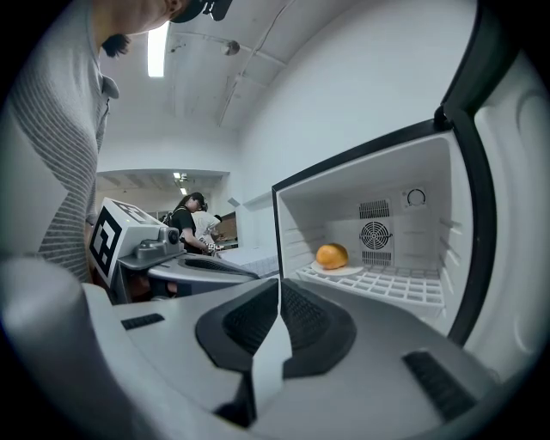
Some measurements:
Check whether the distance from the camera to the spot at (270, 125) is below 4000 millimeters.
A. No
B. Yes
B.
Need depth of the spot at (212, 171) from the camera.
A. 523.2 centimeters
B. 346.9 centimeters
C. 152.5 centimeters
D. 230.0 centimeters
D.
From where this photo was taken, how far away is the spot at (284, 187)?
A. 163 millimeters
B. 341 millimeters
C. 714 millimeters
B.
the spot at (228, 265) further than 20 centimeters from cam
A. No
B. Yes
A.
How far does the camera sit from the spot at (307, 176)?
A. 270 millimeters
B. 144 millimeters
A.
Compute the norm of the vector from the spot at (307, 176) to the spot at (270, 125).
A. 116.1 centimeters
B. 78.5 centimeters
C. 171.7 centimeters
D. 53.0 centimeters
C.
